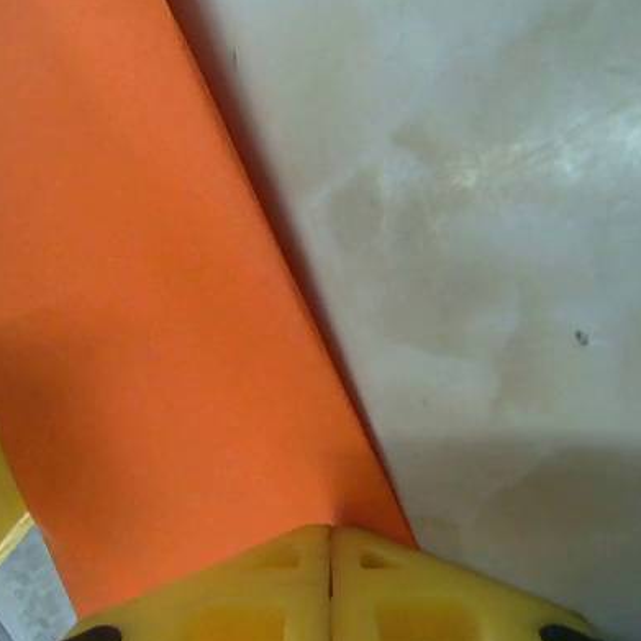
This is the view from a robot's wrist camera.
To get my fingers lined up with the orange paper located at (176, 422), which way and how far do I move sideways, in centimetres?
left 2.6 cm
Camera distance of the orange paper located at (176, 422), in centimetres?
around 10.5 cm
